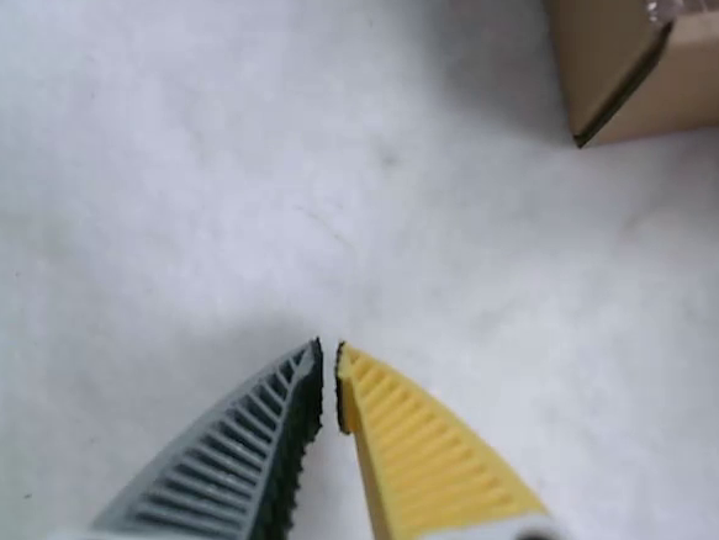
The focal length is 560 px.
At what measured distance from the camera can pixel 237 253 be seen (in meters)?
0.17

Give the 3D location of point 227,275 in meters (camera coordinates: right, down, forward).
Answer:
(-0.039, 0.002, 0.165)

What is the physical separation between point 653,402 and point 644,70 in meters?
0.08

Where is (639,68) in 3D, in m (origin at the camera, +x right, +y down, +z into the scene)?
(0.054, -0.039, 0.108)

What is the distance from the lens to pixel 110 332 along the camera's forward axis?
169 millimetres

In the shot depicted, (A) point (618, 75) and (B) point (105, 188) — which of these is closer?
(A) point (618, 75)

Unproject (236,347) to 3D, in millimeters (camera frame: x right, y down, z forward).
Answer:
(-36, 22, 162)

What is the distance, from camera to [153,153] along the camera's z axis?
0.573 ft

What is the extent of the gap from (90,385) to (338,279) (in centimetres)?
8.1

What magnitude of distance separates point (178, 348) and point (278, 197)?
0.175 feet

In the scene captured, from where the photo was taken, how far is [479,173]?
6.23 inches

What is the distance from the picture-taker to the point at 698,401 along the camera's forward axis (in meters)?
0.14

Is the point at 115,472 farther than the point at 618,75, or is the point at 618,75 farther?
the point at 115,472

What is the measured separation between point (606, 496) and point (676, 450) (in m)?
0.02

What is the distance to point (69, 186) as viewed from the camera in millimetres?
178

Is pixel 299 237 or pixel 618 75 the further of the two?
pixel 299 237

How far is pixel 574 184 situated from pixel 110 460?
0.504 feet

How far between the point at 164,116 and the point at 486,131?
0.10 metres

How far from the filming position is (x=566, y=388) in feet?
0.48

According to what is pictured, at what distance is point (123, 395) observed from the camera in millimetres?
165

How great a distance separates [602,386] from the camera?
0.14 m
